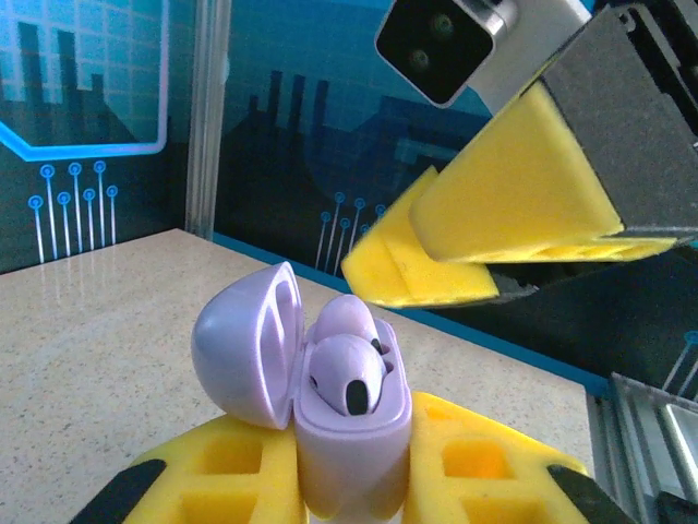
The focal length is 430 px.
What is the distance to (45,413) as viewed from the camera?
1.157 ft

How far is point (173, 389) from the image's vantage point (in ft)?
1.336

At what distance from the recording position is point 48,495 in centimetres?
29.1

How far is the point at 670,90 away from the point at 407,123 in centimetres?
53.3

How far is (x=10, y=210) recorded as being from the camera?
52.3 centimetres

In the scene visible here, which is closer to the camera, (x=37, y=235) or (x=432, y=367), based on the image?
(x=432, y=367)

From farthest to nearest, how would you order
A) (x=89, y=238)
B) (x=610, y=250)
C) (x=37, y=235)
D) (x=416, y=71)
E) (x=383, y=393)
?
(x=89, y=238) > (x=37, y=235) > (x=416, y=71) > (x=610, y=250) > (x=383, y=393)

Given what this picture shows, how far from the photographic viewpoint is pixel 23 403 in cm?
35.8

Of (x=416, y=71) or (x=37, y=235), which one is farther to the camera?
(x=37, y=235)

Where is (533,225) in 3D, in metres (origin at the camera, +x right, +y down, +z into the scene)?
(0.039, -0.008, 0.089)

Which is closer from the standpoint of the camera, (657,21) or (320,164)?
(657,21)

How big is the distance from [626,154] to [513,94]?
8.9 centimetres

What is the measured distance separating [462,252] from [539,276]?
0.090 metres

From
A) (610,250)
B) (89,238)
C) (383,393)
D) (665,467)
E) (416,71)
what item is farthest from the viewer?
(89,238)

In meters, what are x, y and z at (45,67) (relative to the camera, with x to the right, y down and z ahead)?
(-0.370, -0.236, 0.511)

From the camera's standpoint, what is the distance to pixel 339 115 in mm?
660

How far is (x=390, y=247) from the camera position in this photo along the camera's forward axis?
15.4cm

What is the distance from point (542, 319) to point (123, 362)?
1.766ft

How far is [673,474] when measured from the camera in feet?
1.402

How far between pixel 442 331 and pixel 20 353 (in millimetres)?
499

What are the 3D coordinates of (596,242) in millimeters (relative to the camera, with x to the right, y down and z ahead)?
(54, -4, 93)

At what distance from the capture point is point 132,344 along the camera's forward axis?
0.455m

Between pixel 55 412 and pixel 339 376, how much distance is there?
0.394m
